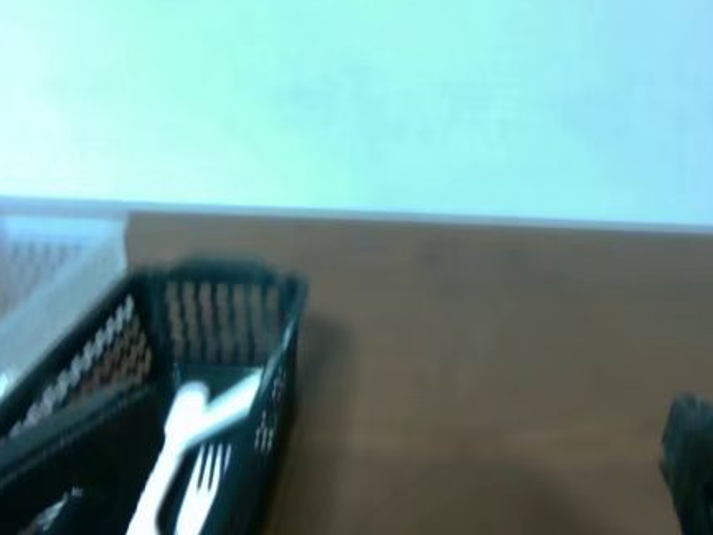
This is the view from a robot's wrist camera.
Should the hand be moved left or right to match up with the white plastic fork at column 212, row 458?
left

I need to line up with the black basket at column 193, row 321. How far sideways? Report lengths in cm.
left 15.6 centimeters

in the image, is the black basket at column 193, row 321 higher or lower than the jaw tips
higher

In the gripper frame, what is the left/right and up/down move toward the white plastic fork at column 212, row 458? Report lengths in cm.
left 11.9 centimeters and down 18.4 centimeters

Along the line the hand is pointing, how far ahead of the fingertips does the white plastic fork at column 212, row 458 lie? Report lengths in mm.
approx. 164 millimeters

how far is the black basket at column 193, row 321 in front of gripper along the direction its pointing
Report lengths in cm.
approx. 25.2 centimeters

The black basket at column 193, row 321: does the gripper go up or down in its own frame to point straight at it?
down

